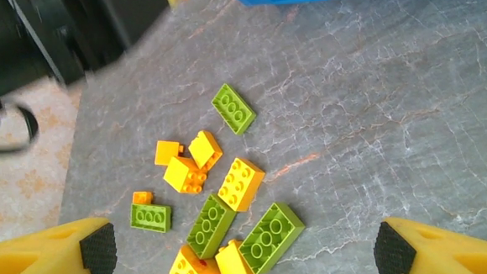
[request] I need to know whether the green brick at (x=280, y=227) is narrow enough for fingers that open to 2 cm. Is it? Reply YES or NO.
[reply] NO
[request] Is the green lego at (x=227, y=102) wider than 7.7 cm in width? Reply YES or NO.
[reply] NO
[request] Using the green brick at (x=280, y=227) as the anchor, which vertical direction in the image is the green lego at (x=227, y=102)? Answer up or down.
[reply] Up
